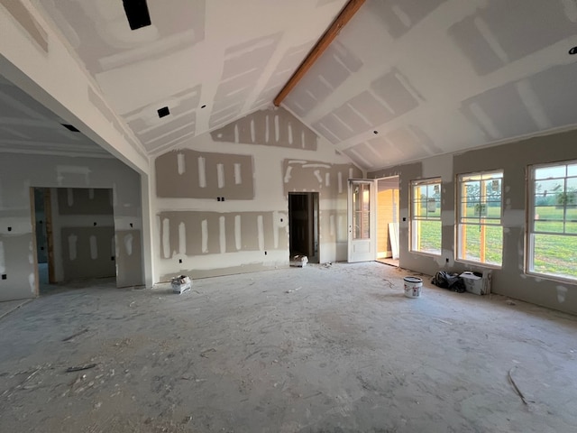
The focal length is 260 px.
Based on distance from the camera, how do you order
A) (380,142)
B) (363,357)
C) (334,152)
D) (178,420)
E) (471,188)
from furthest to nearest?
1. (334,152)
2. (380,142)
3. (471,188)
4. (363,357)
5. (178,420)

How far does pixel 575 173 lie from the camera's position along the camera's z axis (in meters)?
3.58

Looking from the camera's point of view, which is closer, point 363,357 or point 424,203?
point 363,357

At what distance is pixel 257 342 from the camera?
9.62ft

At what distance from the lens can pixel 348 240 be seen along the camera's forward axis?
23.2 feet

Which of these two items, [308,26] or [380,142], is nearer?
[308,26]

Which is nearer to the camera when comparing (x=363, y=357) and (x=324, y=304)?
(x=363, y=357)

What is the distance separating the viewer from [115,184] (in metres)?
5.06

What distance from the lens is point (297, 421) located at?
5.99ft

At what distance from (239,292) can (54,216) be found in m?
4.33

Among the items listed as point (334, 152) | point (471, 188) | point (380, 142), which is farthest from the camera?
point (334, 152)

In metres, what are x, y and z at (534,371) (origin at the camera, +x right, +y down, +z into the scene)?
(2.24, 1.41, 2.36)

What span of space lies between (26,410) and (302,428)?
6.86 feet

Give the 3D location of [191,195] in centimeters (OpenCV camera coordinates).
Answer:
(-209, -46, 557)

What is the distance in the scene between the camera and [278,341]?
9.66ft

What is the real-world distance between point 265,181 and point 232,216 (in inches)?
45.5

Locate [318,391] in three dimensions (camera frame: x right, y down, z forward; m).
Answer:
(0.25, 1.44, 2.13)

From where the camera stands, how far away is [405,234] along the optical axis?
6305 millimetres

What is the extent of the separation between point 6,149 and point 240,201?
4033 millimetres

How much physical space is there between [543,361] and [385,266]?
4.12m

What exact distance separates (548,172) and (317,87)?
13.2 ft

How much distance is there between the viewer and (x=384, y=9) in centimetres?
318

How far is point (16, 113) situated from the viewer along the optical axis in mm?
2832
